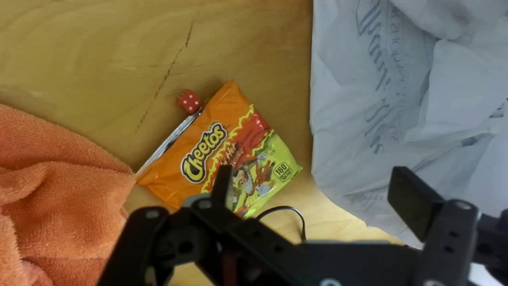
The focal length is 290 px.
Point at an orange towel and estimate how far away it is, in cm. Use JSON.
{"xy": [55, 190], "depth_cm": 19.9}
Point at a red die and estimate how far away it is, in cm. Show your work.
Pixel: (189, 101)
Opposite edges: (182, 93), (197, 110)
Size in the image = sqrt((197 - 182)^2 + (110 - 93)^2) = 23 px
True size ≈ 1.9 cm
Depth = focal length * true size / size in the image = 290 * 1.9 / 23 = 24.0 cm
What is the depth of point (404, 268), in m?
0.09
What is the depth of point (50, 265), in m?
0.20
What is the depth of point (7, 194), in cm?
18.1
